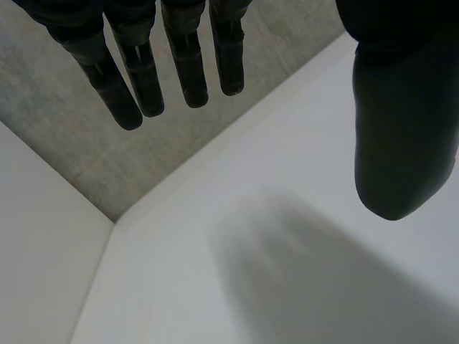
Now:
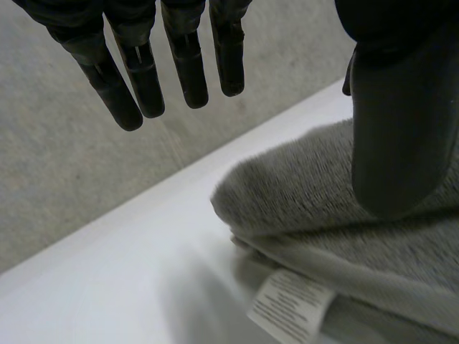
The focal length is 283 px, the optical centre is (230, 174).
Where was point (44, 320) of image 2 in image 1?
[227, 195]
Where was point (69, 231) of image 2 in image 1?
[200, 146]
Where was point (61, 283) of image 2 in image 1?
[222, 174]
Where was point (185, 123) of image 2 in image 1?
[289, 25]
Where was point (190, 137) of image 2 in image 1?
[295, 39]
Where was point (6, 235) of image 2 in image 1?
[154, 153]
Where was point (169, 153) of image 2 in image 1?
[277, 60]
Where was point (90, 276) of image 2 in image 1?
[250, 163]
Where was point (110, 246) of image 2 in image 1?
[253, 142]
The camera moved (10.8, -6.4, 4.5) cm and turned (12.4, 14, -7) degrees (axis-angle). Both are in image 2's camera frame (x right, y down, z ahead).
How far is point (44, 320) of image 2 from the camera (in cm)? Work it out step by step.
Same point in image 1: (227, 195)
Lens distortion: small
With the camera's turn undone = (227, 195) rotated by (-12.4, -14, 7) degrees = (148, 256)
Shift in x = 148 − 44 = 104 px
Pixels from centre = 148 − 230 = -82 px
Depth = (focal length × move right − pixels from centre × move ahead) / shift = (283 × 10.8 − (-82) × 4.5) / 104 = (3056.4 − (-369)) / 104 = 3425.4 / 104 = 32.9 cm
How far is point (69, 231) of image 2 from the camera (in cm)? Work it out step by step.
Same point in image 1: (200, 146)
Lens distortion: small
With the camera's turn undone = (200, 146) rotated by (-12.4, -14, 7) degrees = (127, 200)
Shift in x = 127 − 69 = 58 px
Pixels from centre = 127 − 230 = -103 px
Depth = (focal length × move right − pixels from centre × move ahead) / shift = (283 × 10.8 − (-103) × 4.5) / 58 = (3056.4 − (-463.5)) / 58 = 3519.9 / 58 = 60.7 cm
